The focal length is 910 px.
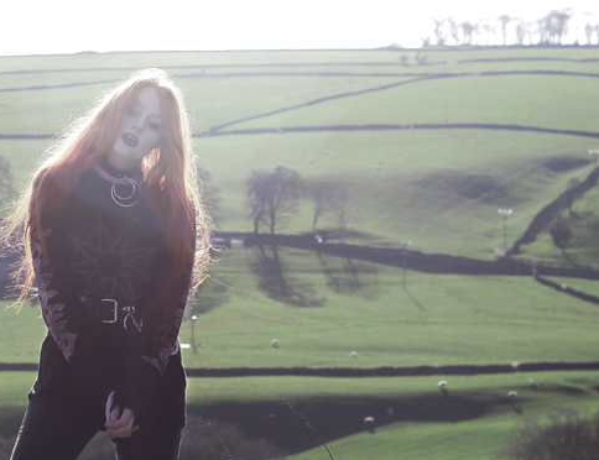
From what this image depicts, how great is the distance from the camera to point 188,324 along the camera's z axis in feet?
213

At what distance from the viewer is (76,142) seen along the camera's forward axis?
400 cm

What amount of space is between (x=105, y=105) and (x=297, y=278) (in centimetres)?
7177

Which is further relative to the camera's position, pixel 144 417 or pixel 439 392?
pixel 439 392

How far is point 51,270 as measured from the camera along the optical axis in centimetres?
371

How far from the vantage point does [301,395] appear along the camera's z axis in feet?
164

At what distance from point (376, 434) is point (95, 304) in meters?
44.8

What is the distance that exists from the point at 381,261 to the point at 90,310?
7727 cm

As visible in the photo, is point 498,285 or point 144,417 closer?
point 144,417

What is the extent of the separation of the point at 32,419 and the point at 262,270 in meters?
73.7

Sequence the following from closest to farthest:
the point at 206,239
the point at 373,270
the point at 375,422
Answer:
the point at 206,239
the point at 375,422
the point at 373,270

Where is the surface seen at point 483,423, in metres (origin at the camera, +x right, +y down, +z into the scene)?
(9.59, 10.23, 48.69)

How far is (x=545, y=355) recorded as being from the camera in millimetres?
56921

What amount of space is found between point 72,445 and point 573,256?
7904 centimetres

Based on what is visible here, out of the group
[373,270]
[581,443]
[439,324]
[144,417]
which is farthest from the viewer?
[373,270]

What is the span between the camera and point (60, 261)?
3714 mm

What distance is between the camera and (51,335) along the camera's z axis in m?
3.70

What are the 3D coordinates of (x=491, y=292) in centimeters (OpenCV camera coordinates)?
(1462, 492, 7218)

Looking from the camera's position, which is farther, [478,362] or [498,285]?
[498,285]

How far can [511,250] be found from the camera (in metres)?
80.0

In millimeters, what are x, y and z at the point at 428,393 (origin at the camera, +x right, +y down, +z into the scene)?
(7189, 9239, 51766)

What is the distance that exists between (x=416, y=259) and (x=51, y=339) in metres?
77.7

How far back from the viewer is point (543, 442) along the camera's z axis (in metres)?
41.7
